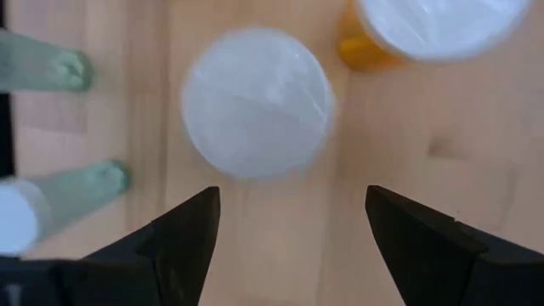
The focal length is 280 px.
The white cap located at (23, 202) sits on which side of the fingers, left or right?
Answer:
left
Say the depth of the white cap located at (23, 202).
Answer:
around 3.7 inches
